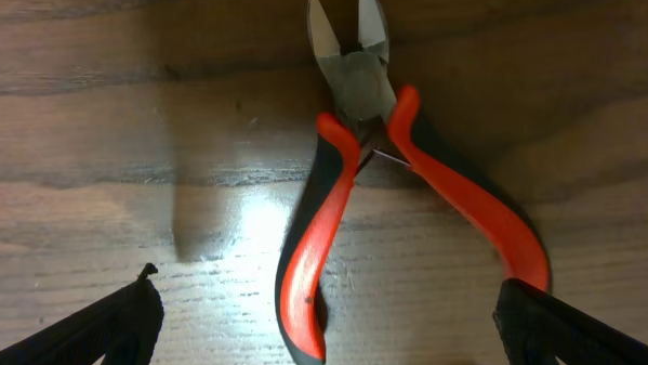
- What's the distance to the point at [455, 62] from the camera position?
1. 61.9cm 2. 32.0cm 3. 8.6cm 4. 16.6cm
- 3.
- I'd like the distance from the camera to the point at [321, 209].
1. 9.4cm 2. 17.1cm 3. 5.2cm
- 1.
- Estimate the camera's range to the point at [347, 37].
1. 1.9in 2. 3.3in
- 2.
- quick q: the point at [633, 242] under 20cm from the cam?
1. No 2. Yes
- 2.
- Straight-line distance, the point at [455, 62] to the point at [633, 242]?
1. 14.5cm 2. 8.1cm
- 2.
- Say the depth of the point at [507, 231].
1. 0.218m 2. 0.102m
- 2.
